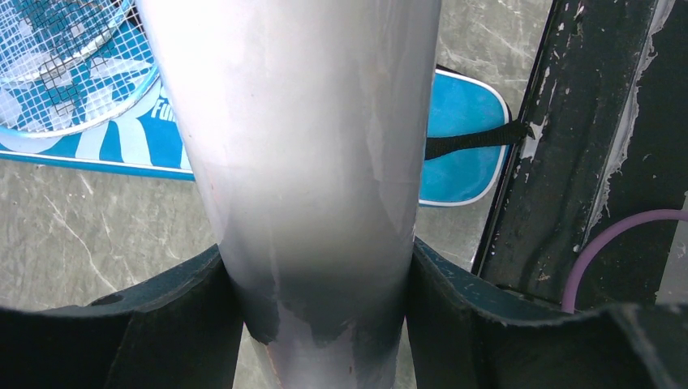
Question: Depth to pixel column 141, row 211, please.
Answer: 34 centimeters

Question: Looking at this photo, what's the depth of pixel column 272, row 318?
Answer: 10 centimeters

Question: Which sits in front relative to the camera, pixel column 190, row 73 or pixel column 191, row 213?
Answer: pixel column 190, row 73

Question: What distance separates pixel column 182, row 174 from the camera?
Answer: 32 centimeters

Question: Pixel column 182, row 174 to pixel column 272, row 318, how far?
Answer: 26 centimeters

